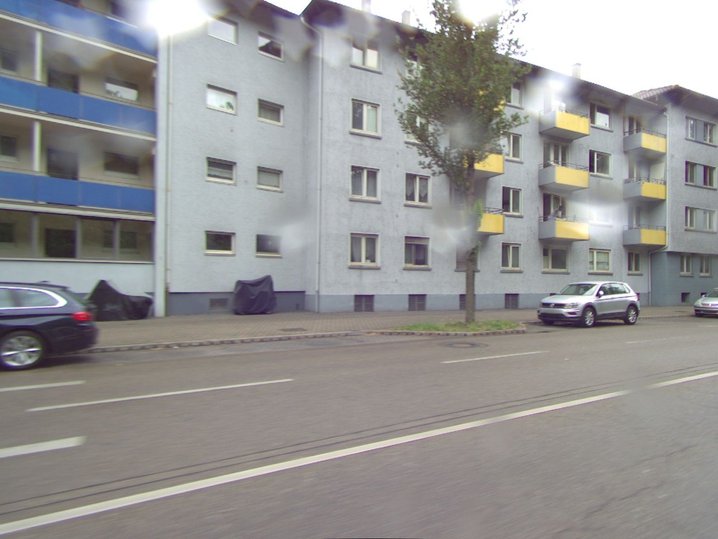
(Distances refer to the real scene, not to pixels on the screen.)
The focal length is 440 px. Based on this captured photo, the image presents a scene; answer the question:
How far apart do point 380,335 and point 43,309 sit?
733 centimetres

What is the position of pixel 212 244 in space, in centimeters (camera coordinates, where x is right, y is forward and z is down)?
(-632, 1938, -105)

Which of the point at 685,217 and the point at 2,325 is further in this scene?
the point at 685,217

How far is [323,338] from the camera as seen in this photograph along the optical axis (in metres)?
11.3

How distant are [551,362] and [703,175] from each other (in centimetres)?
2885

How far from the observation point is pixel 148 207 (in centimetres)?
1564

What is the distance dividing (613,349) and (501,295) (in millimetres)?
13148

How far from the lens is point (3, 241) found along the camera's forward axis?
1440cm

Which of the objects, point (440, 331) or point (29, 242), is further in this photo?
point (29, 242)

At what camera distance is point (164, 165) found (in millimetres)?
15722

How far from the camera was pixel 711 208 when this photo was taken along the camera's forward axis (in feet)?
91.9

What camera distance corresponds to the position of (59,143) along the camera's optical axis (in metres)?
15.2

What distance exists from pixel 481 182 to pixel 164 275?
14.8 metres

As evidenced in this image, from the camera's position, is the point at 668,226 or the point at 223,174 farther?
the point at 668,226

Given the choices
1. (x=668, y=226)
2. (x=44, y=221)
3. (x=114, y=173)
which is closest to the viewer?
(x=44, y=221)

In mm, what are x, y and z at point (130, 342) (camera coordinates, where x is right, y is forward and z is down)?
(-5129, 10168, 1573)

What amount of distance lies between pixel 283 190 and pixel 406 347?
11.2m

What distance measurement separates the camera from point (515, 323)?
1395cm

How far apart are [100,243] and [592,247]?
24.4 m

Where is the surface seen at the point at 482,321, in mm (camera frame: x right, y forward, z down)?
(3887, 13736, 1567)

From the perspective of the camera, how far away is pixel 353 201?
1854cm

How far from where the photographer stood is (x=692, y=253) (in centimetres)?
2741

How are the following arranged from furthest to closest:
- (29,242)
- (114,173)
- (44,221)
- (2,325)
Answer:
(114,173)
(44,221)
(29,242)
(2,325)
